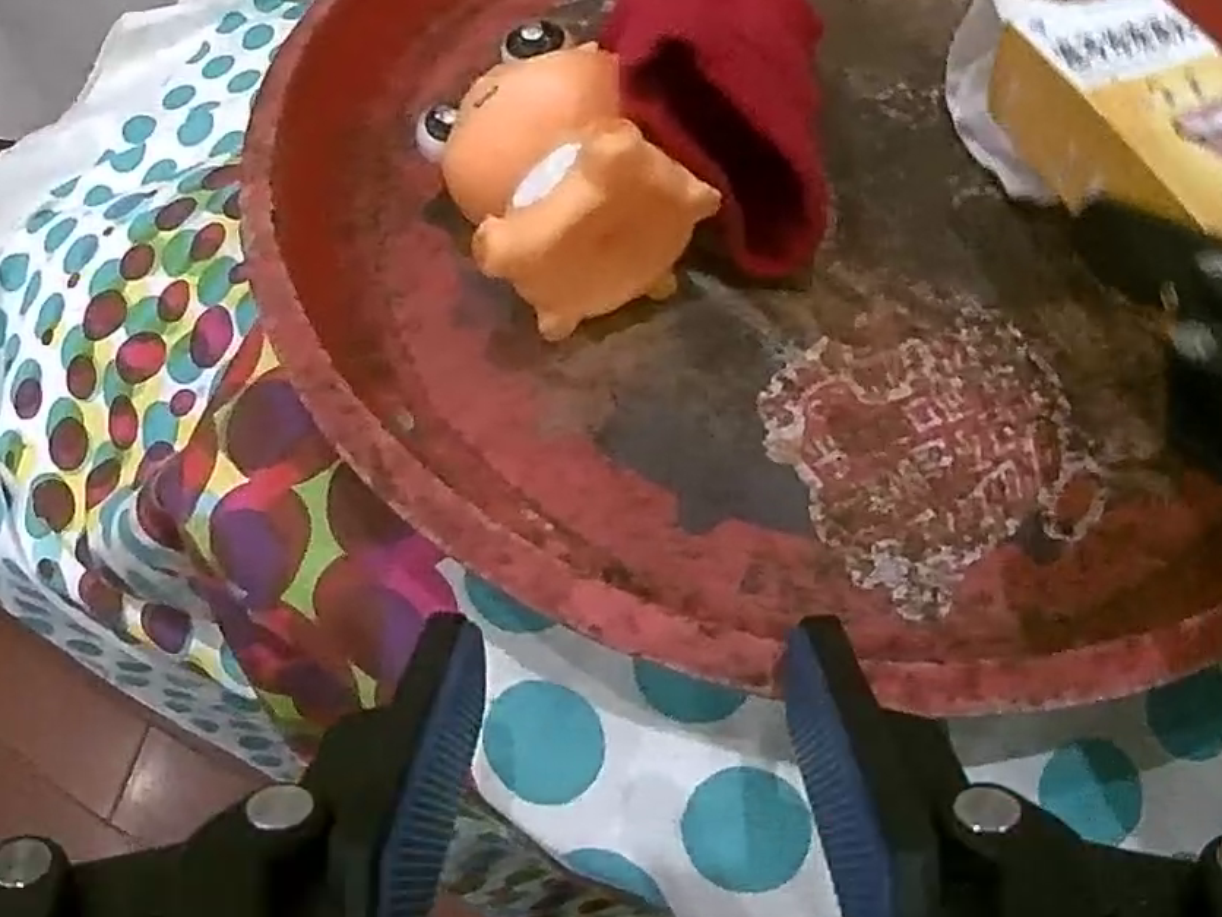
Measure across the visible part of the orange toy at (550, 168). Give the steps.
Actual size ≈ 6.5 cm
Opposite edges: (480, 78), (650, 297)
Size in pixels = sqrt((650 - 480)^2 + (297 - 78)^2) = 277 px
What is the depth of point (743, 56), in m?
0.189
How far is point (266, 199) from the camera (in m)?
0.191
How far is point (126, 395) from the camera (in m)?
0.340
